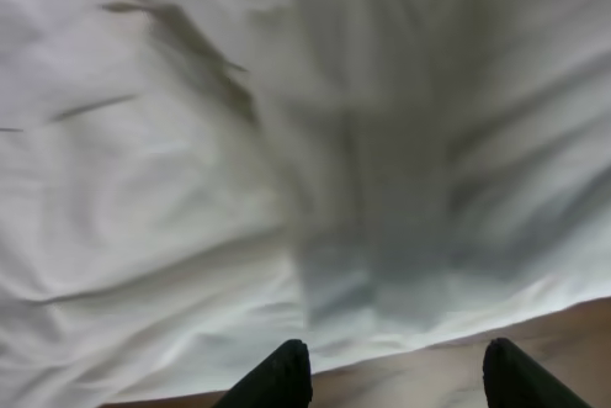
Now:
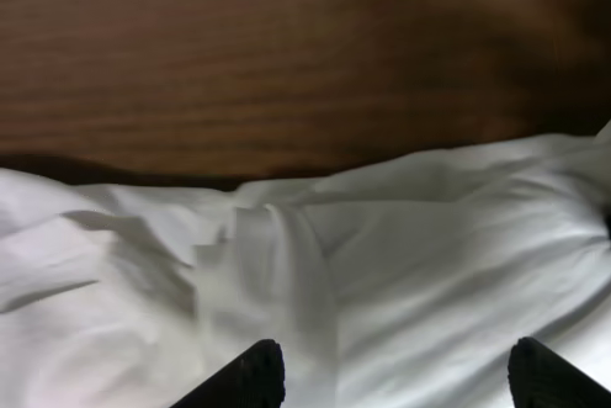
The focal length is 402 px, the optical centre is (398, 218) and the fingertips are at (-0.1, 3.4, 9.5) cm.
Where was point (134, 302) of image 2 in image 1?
[185, 113]
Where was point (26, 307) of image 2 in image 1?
[71, 123]
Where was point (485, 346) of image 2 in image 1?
[610, 145]
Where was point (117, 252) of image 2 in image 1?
[158, 34]
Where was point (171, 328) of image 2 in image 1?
[231, 135]
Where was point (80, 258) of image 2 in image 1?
[120, 65]
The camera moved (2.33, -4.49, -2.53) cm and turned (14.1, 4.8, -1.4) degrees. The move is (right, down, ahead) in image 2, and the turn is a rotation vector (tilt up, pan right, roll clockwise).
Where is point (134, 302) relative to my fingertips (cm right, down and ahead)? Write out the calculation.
In image 1: (185, 113)
Lens distortion: small
Corrected for the turn = (185, 113) rotated by (-14.1, -4.8, 1.4) degrees = (150, 206)
Disparity in y = 206 - 302 = -96 px
Pixels from centre = 206 - 218 = -12 px
Depth = (focal length * move down - pixels from centre * move ahead) / disparity = (402 * (-4.49) - (-12) * (-2.53)) / (-96) = (-1804.98 - 30.36) / (-96) = -1835.34 / (-96) = 19.1 cm
Right of the camera ≈ -12.7 cm
Down from the camera ≈ 4.0 cm
Offset = (right, down, depth) - fingertips = (-12.7, 4.0, 19.1) - (-0.1, 3.4, 9.5) = (-12.6, 0.6, 9.6) cm
If I closed now, would that point be between the fingertips? no
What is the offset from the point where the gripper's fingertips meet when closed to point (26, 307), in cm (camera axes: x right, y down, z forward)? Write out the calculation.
In image 1: (71, 123)
Lens distortion: small
Corrected for the turn = (71, 123) rotated by (-14.1, -4.8, 1.4) degrees = (24, 212)
Disparity in y = 212 - 307 = -95 px
Pixels from centre = 212 - 218 = -6 px
Depth = (focal length * move down - pixels from centre * move ahead) / disparity = (402 * (-4.49) - (-6) * (-2.53)) / (-95) = (-1804.98 - 15.18) / (-95) = -1820.16 / (-95) = 19.2 cm
Right of the camera ≈ -18.0 cm
Down from the camera ≈ 4.3 cm
Offset = (right, down, depth) - fingertips = (-18.0, 4.3, 19.2) - (-0.1, 3.4, 9.5) = (-17.9, 0.9, 9.7) cm
If I closed now, would that point be between the fingertips? no
